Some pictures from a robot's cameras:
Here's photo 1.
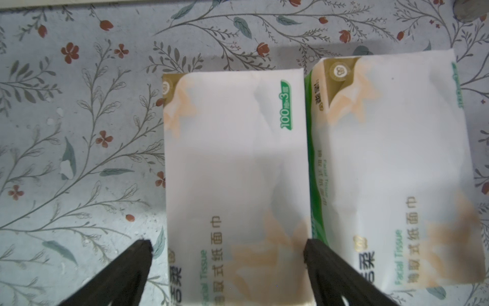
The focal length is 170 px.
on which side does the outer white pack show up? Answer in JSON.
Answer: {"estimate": "right"}
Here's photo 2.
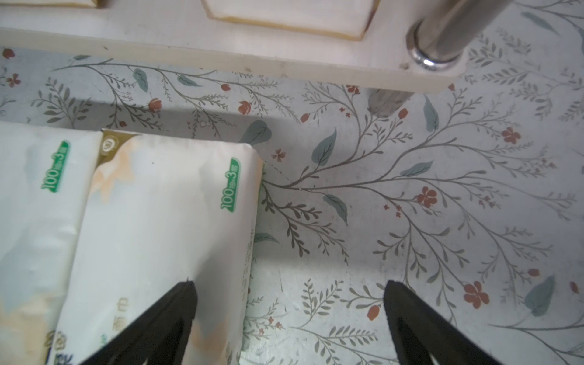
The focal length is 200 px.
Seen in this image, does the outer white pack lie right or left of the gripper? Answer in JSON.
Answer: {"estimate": "left"}
